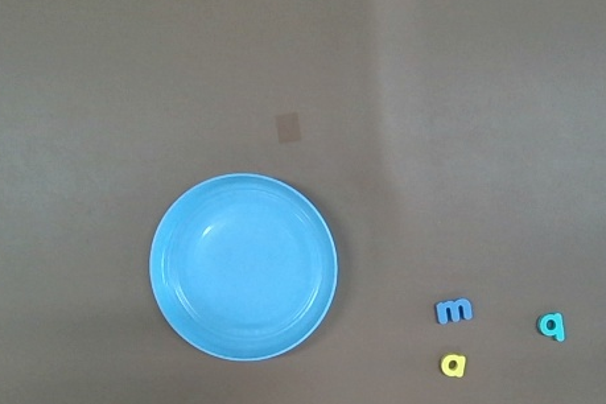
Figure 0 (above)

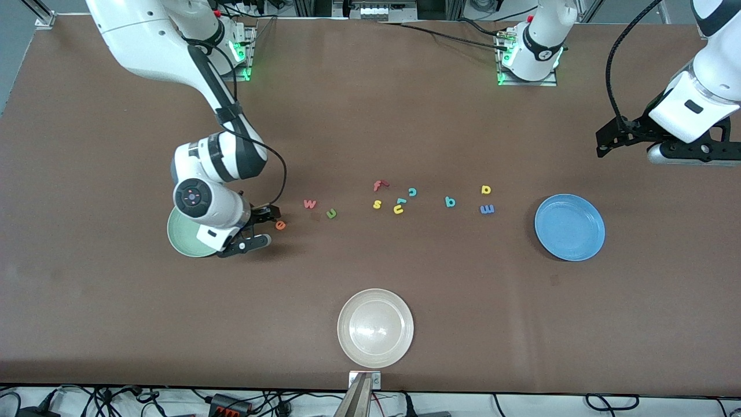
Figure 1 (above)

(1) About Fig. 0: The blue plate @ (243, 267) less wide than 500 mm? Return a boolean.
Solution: True
